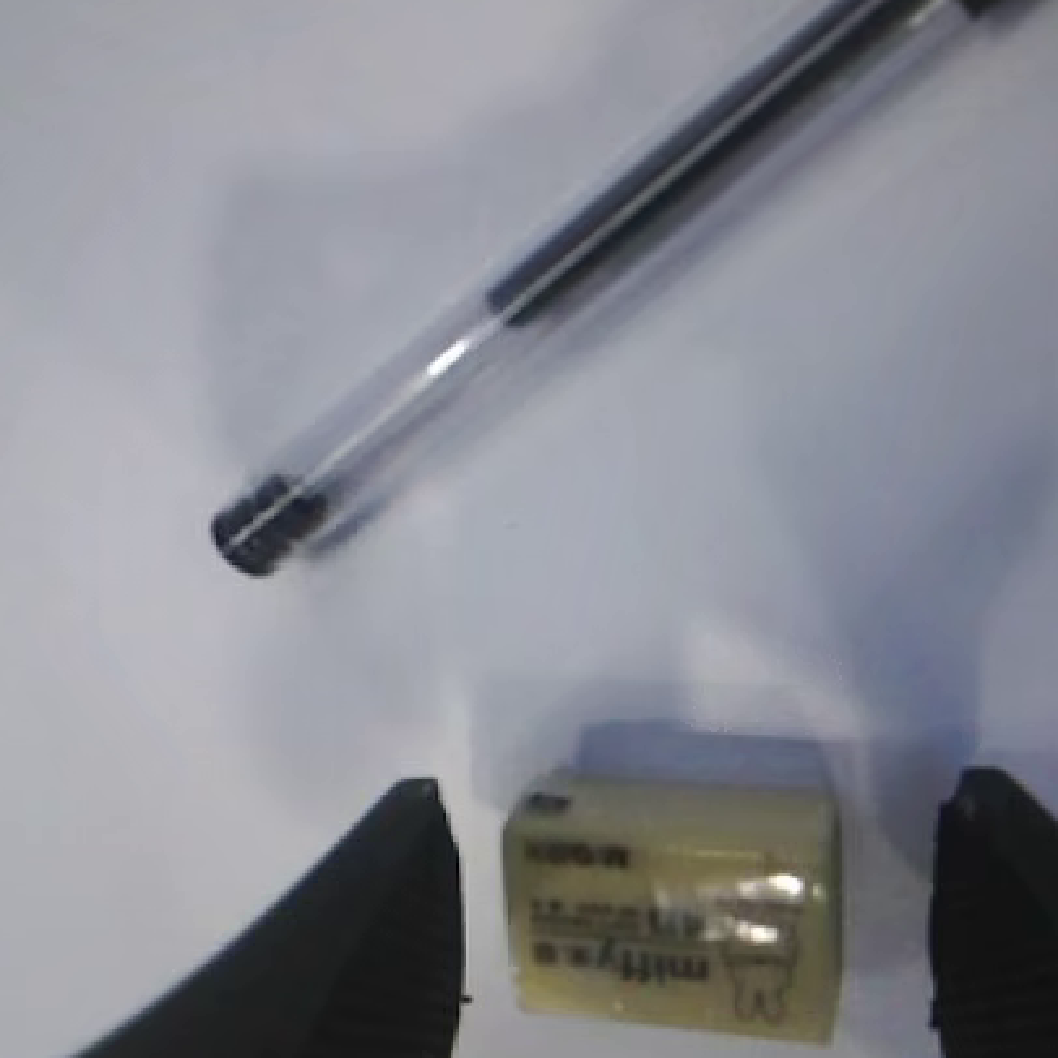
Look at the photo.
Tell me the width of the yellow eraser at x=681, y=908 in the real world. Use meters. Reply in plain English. A gripper closing on the yellow eraser at x=681, y=908 needs an opening of about 0.022 meters.
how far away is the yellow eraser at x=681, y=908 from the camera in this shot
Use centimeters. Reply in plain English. The yellow eraser at x=681, y=908 lies at roughly 12.1 centimeters from the camera.
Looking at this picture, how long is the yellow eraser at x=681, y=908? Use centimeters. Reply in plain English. Based on the photo, the length of the yellow eraser at x=681, y=908 is estimated at 3.2 centimeters.
